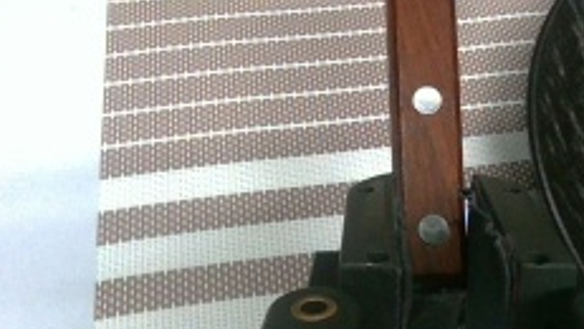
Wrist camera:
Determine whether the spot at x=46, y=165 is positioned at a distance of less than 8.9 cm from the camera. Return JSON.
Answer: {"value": false}
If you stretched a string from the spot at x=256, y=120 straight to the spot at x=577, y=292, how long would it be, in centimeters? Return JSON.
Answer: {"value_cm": 13.7}
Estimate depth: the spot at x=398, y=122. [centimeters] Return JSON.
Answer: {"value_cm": 9.3}
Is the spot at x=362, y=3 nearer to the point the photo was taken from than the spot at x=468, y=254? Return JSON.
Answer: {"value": false}
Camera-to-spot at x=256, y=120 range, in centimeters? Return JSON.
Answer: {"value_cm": 19.2}
